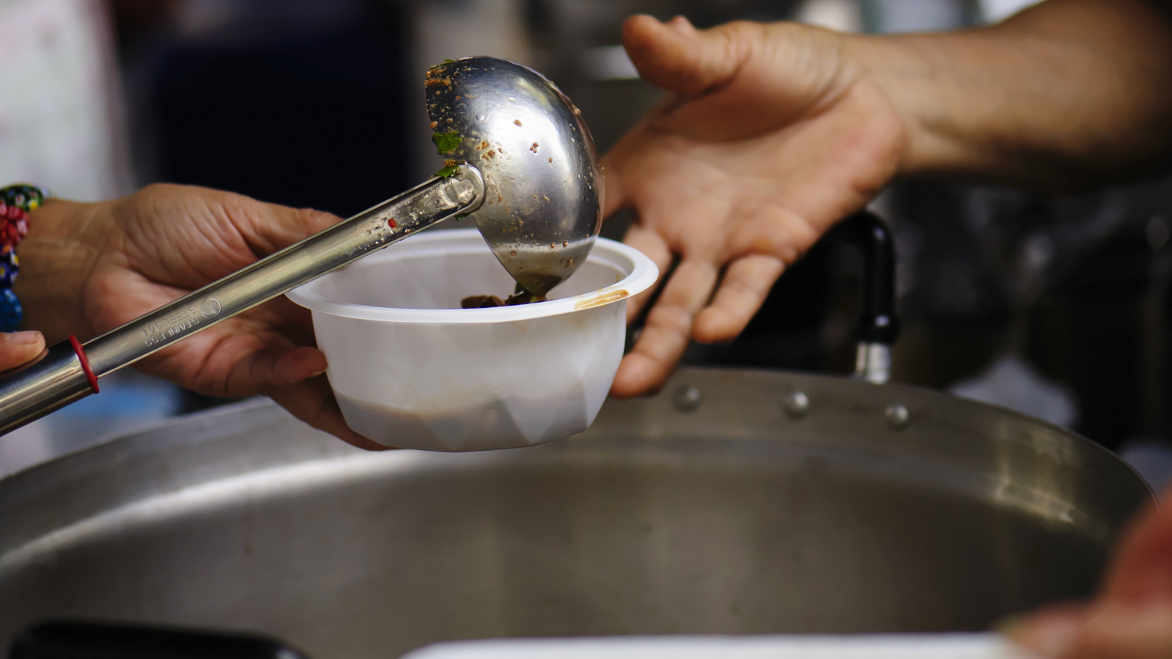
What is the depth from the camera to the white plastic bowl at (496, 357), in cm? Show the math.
Edge pixels: (293, 290), (647, 288)
True size parallel to the image plane ≈ 11.5 cm
Size in pixels = √((647 - 293)² + (290 - 288)²) = 354 px
Focal length ≈ 3710 px
Distance from the camera = focal length · true size / size in pixels = 3710 · 11.5 / 354 = 120.5 cm
